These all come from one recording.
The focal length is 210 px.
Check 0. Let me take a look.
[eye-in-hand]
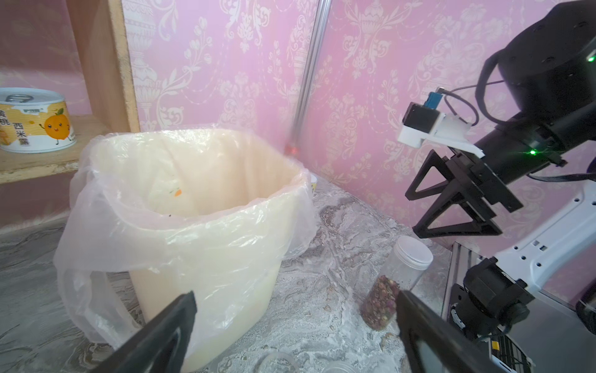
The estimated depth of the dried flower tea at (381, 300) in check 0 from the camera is 37 centimeters.
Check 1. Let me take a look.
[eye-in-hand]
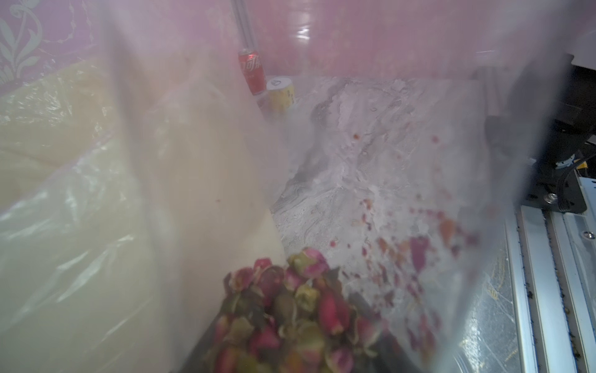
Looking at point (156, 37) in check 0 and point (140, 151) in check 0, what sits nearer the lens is point (140, 151) in check 0.
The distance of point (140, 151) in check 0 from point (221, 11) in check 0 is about 47 centimeters.
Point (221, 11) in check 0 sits 55 centimeters from the camera.
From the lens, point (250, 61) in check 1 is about 61 centimeters away.
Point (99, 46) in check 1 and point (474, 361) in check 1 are 77 centimeters apart.
